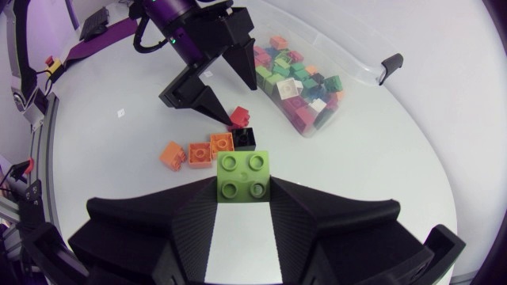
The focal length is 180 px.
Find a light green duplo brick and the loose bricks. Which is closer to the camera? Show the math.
Light green duplo brick: pixel (243, 176), depth ≈ 9.9 cm
Loose bricks: pixel (198, 152), depth ≈ 24.6 cm
Comparison: 9.9 < 24.6
Answer: light green duplo brick
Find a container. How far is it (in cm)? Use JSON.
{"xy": [372, 79], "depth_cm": 13.9}
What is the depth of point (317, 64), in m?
0.186
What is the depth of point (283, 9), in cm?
33.3
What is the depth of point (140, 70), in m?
0.360
